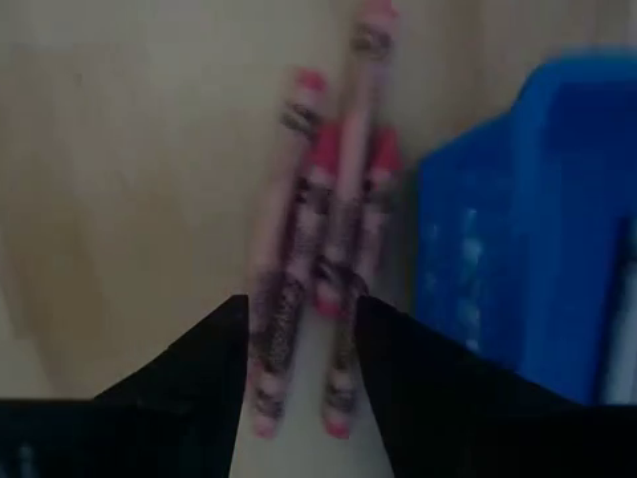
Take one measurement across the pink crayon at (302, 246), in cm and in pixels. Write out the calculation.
Real size ≈ 9.3 cm
Edges: (260, 434), (330, 124)
Apparent size = √((330 - 260)² + (434 - 124)²) = 318 px
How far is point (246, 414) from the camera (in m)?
0.132
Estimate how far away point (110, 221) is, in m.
0.116
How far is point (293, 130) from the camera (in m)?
0.114
